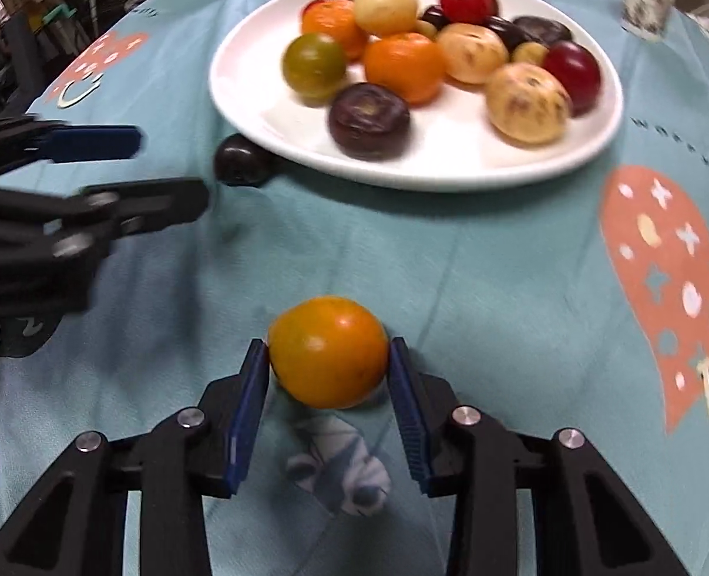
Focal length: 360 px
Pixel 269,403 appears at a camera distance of 0.135m.
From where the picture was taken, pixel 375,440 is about 0.127m away.
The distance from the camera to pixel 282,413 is 0.134m.
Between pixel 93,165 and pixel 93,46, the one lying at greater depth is pixel 93,46.
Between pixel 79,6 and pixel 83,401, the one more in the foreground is pixel 83,401.
